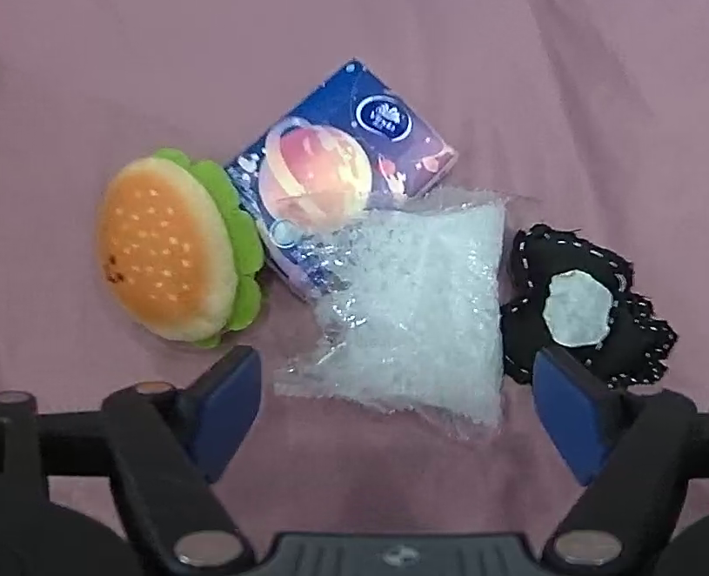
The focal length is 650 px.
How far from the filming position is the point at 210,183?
19.9 centimetres

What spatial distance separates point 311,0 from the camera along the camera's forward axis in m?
0.24

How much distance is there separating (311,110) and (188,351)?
0.306 ft

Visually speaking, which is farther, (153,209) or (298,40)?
(298,40)

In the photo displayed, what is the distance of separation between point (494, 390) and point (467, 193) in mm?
70

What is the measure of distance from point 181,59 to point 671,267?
20.8 centimetres

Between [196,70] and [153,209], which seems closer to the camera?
[153,209]

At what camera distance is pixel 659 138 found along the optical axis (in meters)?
0.24

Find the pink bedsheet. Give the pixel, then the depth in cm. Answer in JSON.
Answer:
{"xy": [579, 42], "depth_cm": 24.7}

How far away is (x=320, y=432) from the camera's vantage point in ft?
0.70

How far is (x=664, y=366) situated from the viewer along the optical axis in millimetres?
219

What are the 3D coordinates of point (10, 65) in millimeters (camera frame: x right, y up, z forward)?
(-144, 87, 230)

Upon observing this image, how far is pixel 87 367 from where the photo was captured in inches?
8.36

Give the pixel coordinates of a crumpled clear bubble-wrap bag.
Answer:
(414, 311)

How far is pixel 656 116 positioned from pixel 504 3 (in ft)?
0.26

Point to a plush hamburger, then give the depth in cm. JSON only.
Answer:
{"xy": [174, 251], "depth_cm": 19.1}

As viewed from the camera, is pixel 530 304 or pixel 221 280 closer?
pixel 221 280

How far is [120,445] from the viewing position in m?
0.09

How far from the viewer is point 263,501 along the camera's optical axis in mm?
209

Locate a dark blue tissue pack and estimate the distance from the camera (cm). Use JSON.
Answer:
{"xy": [339, 167], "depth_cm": 21.6}

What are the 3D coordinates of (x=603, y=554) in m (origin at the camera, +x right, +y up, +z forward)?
(0.025, -0.028, 0.060)
